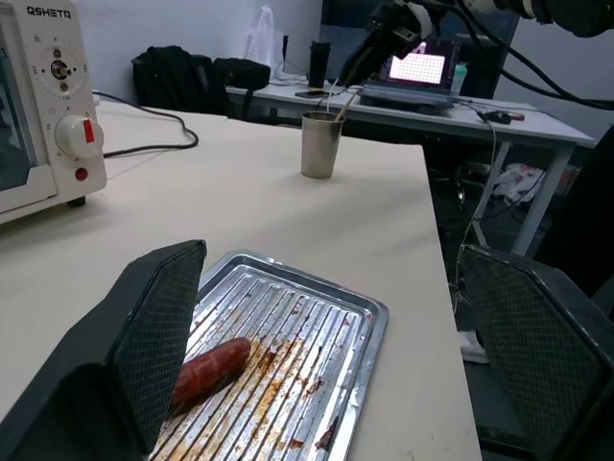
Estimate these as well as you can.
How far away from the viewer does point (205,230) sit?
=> approx. 0.388 metres
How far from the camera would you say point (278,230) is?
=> approx. 0.402 metres
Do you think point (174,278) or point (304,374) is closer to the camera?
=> point (174,278)
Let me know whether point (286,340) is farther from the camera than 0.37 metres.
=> no
